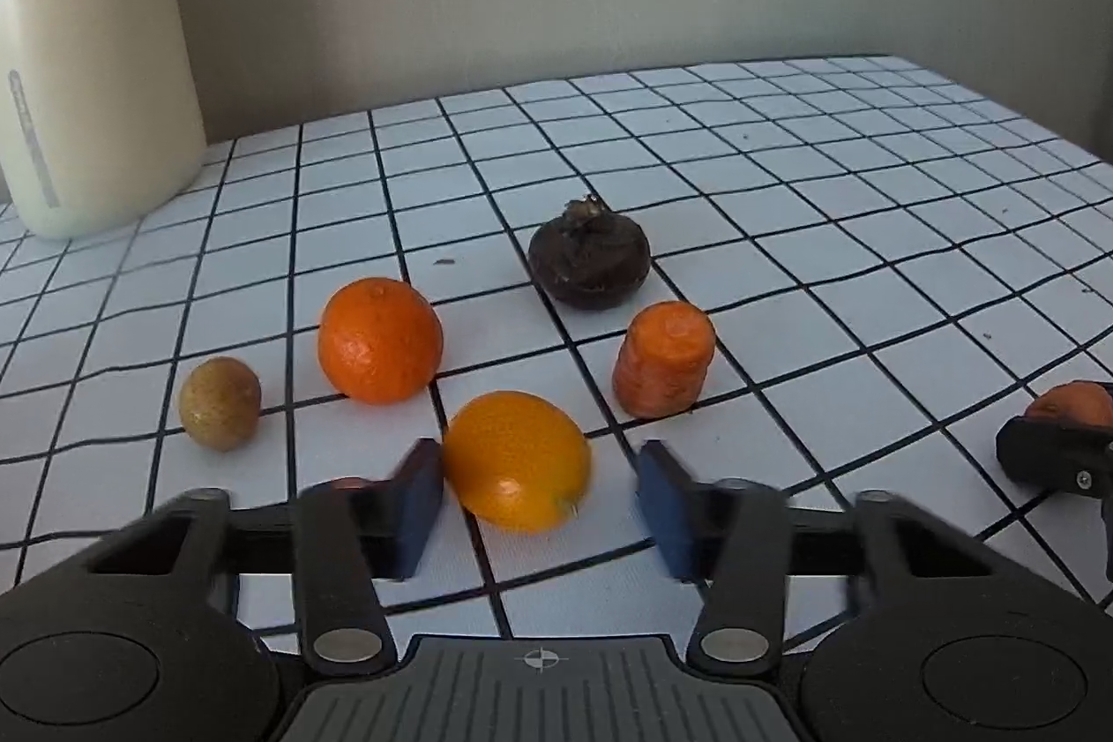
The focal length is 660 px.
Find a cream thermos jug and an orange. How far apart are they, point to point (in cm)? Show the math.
Cream thermos jug: at (74, 31), depth ≈ 25.7 cm
Orange: at (515, 453), depth ≈ 14.1 cm
Offset across the image ≈ 29.0 cm
Depth offset = 25.7 - 14.1 = 11.6 cm
Distance = √(offset across the image² + depth offset²) = √(29.0² + 11.6²) = 31.2 cm
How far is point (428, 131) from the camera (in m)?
0.394
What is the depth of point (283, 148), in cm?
38.9
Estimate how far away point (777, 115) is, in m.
0.402
